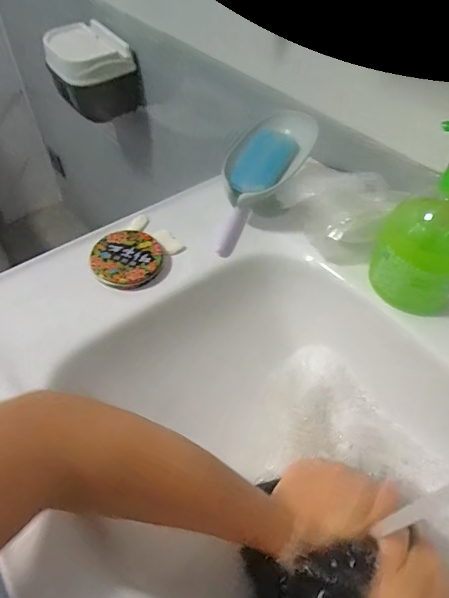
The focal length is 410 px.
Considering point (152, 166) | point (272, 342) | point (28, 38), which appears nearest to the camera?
point (272, 342)

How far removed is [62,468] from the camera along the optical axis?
22.8 centimetres

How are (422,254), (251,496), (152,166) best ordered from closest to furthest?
(251,496), (422,254), (152,166)

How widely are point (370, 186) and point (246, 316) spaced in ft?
0.636

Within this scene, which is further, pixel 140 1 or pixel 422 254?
pixel 140 1

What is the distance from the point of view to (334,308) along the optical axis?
0.465 m

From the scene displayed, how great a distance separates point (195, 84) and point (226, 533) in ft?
2.918

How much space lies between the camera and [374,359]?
0.455 meters

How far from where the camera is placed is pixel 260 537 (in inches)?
12.50

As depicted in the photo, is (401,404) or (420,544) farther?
(401,404)

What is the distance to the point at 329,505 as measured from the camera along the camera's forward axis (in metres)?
0.350

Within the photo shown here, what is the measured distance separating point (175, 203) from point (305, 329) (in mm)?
211

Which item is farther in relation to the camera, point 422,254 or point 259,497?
point 422,254

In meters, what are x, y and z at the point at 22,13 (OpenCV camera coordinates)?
(-0.611, -0.861, 1.247)

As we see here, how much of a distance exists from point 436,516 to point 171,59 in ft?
2.897

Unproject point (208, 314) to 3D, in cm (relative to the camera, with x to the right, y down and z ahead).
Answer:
(-1.7, 1.7, 44.1)

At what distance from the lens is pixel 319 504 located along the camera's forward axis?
1.153ft

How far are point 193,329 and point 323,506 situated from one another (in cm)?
20.3

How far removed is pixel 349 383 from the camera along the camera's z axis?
459 mm

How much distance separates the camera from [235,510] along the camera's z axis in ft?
1.024

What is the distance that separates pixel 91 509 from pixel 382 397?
322 millimetres

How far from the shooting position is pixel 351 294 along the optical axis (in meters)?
0.459

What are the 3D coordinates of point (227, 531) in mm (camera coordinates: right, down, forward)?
(2, 174, 309)
